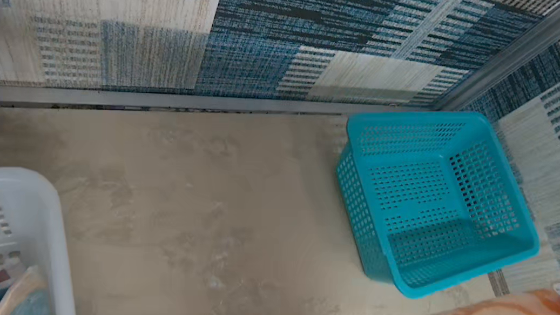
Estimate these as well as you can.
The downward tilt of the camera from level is 54°.
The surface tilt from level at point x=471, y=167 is 83°.
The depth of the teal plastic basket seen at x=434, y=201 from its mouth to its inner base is 10.1 cm.
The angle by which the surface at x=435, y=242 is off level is 3°.
